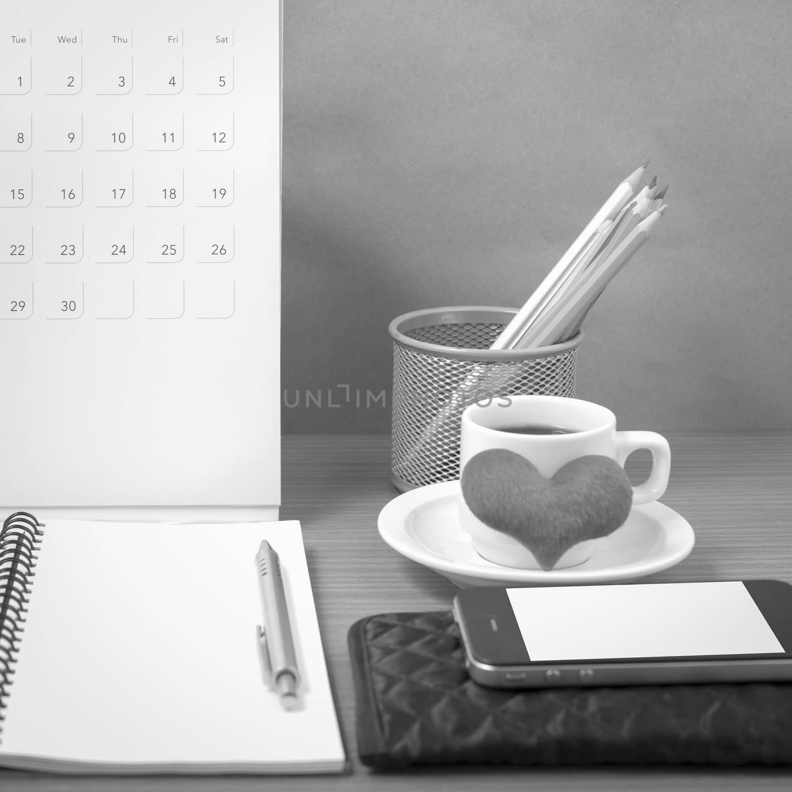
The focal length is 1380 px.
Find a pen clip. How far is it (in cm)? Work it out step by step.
Pixel: (264, 656)
Endpoints: (258, 624), (269, 687)
Apparent span = √((269 − 258)² + (687 − 624)²) = 64 px
Real span ≈ 2.4 cm
Distance = focal length × real span / apparent span = 1380 × 2.4 / 64 = 51.8 cm
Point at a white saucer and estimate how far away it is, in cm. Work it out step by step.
Pixel: (466, 569)
Endpoints: (380, 533), (689, 552)
Apparent span = √((689 − 380)² + (552 − 533)²) = 310 px
Real span ≈ 13.5 cm
Distance = focal length × real span / apparent span = 1380 × 13.5 / 310 = 60.1 cm
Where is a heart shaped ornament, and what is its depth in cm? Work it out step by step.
Pixel: (547, 501)
Endpoints: (462, 491), (629, 509)
Apparent span = √((629 − 462)² + (509 − 491)²) = 168 px
Real span ≈ 6.9 cm
Distance = focal length × real span / apparent span = 1380 × 6.9 / 168 = 56.7 cm
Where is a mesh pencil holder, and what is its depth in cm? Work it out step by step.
Pixel: (459, 383)
Endpoints: (391, 439), (581, 331)
Apparent span = √((581 − 391)² + (439 − 331)²) = 219 px
Real span ≈ 10.7 cm
Distance = focal length × real span / apparent span = 1380 × 10.7 / 219 = 67.4 cm
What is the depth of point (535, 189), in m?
0.764
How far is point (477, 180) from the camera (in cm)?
76.1
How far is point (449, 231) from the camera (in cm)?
76.7
